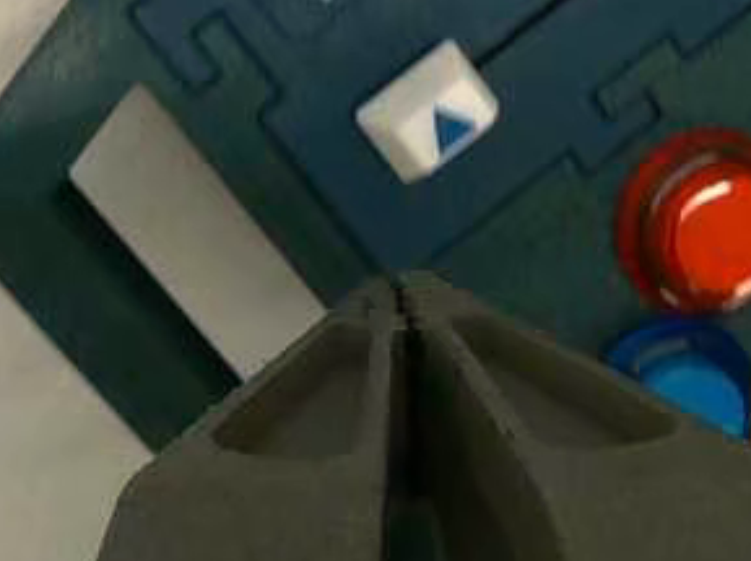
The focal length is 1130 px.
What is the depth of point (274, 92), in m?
0.175
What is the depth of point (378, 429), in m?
0.093
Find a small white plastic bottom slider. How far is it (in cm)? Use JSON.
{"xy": [430, 110], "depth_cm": 16.6}
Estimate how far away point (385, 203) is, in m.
0.182
